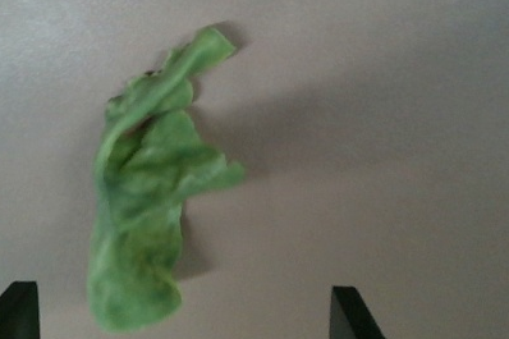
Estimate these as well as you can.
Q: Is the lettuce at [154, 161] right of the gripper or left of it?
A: left
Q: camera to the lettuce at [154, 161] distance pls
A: 8.2 inches
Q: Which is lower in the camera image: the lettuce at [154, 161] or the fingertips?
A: the fingertips
